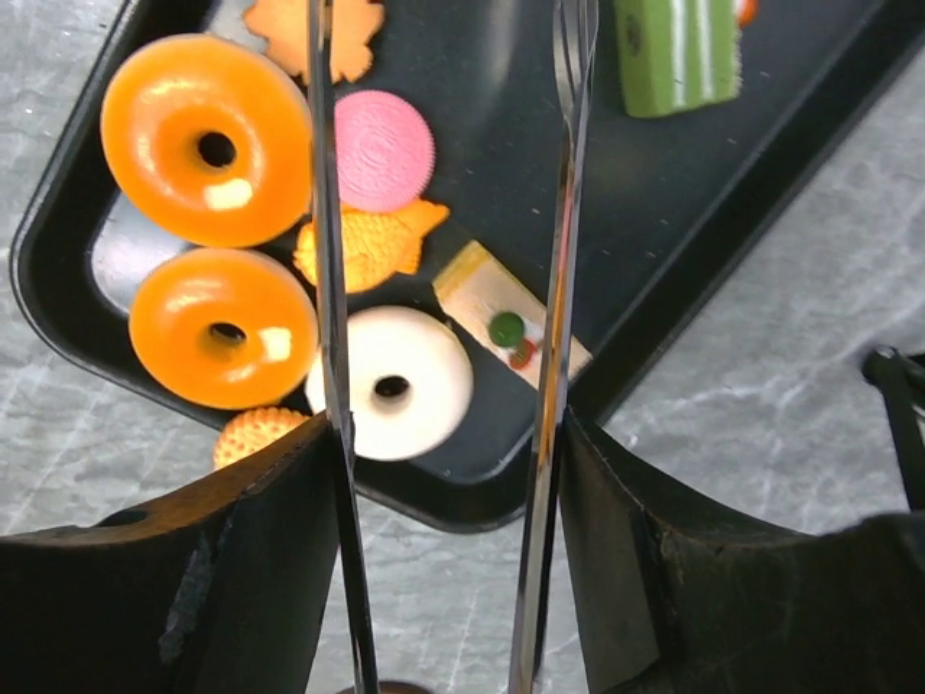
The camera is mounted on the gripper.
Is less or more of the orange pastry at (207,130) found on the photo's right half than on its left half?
Less
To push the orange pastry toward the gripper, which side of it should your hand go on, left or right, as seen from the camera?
Left
